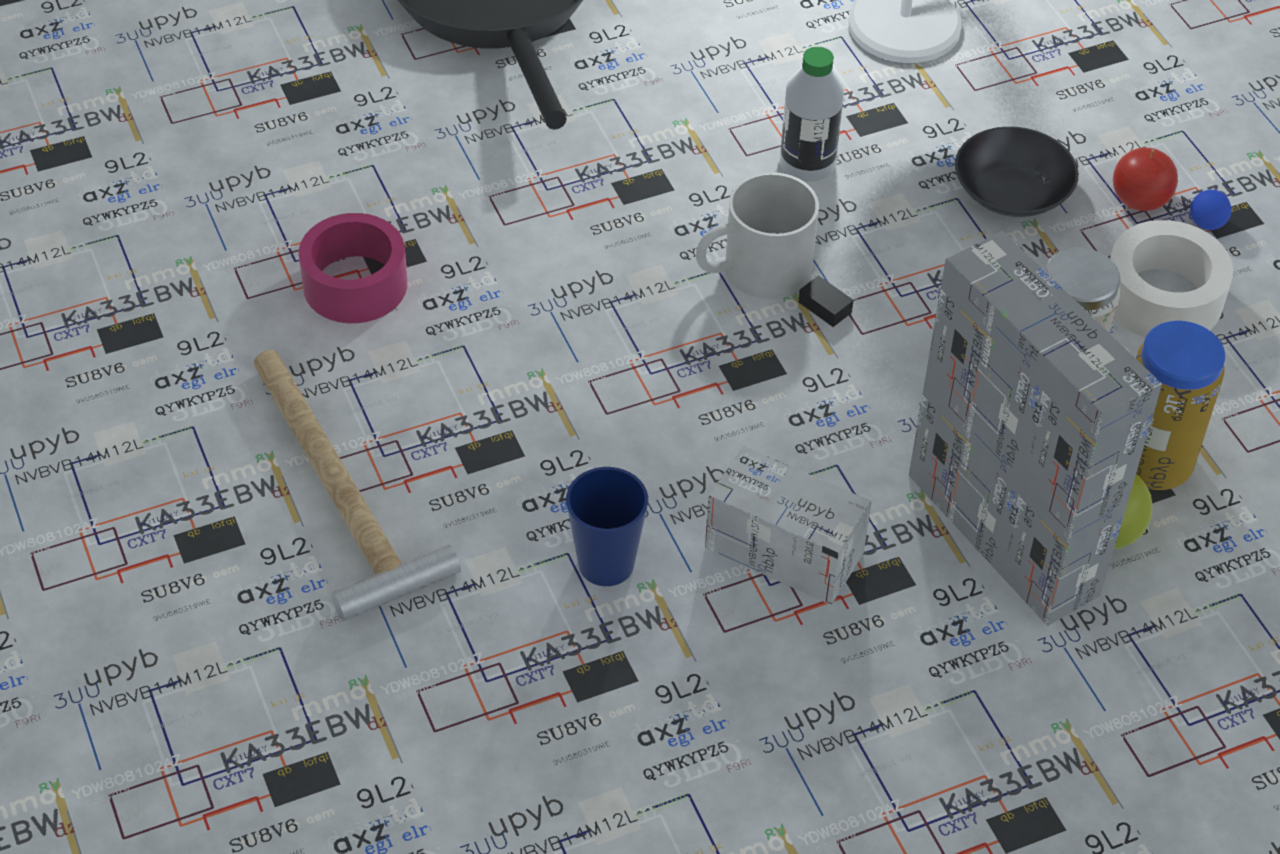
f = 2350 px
<question>Estimate the physical length of the cup at (x=606, y=523) from the picture.
A. 0.10 meters B. 0.03 meters C. 0.05 meters D. 0.21 meters</question>
<answer>A. 0.10 meters</answer>
<question>How wide is the cup at (x=606, y=523) where the fingers would close on it?
A. 0.06 meters B. 0.03 meters</question>
<answer>A. 0.06 meters</answer>
<question>Tell me the width of the bottle in the real world.
A. 0.05 meters B. 0.11 meters</question>
<answer>A. 0.05 meters</answer>
<question>For a 0.06 meters opening, is the roll of tape at (x=353, y=243) narrow enough?
A. No B. Yes</question>
<answer>A. No</answer>
